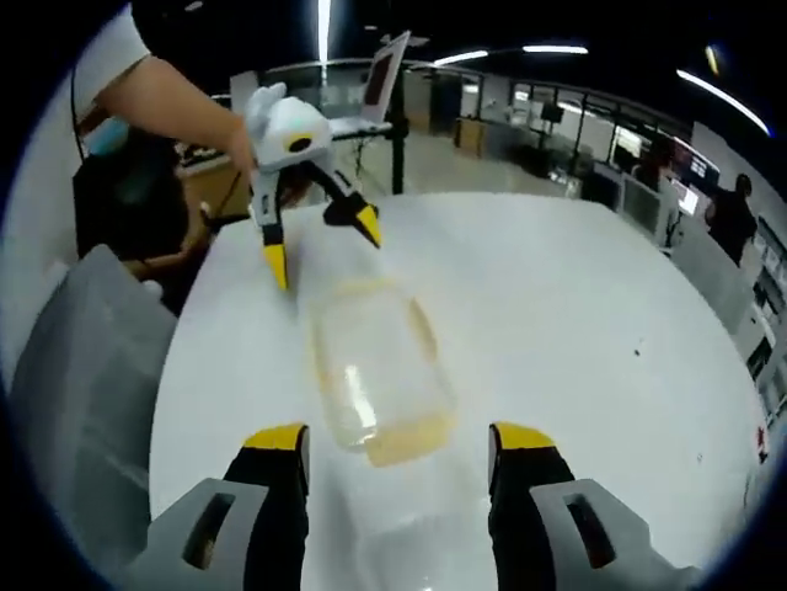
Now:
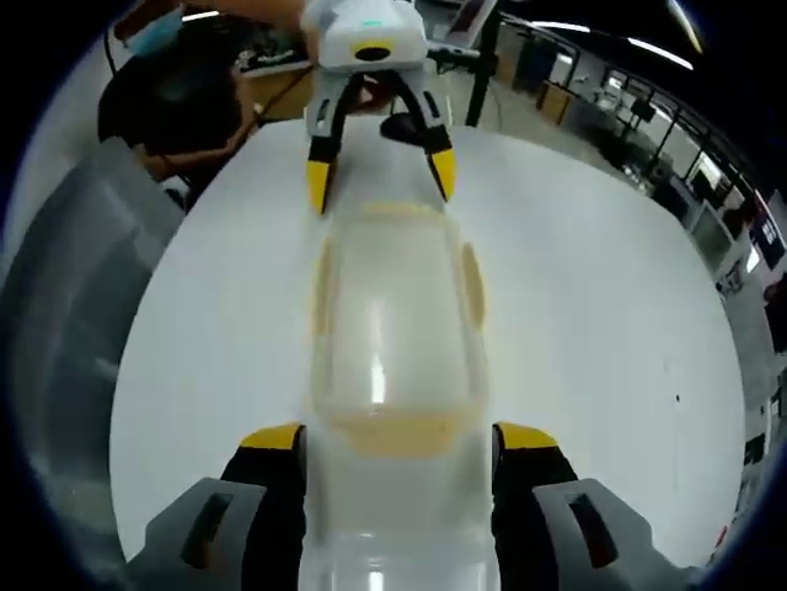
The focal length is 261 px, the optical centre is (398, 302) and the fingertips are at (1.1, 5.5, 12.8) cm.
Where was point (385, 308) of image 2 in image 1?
[365, 364]
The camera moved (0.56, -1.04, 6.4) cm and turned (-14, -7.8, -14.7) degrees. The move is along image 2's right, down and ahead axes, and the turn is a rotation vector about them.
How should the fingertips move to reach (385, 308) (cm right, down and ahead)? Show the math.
In image 1: (365, 364)
Lens distortion: too large to triangulate
Estimated depth ≈ 18.3 cm
Right of the camera = (x - centre x) * depth / focal length = (385 - 398) * 18.3 / 261 = -0.9 cm
Down from the camera = (y - centre y) * depth / focal length = (308 - 302) * 18.3 / 261 = 0.4 cm
From the fingertips = (right, down, depth) - fingertips = (-0.9, 0.4, 18.3) - (1.1, 5.5, 12.8) = (-2.0, -5.1, 5.5) cm
Between the fingers? no
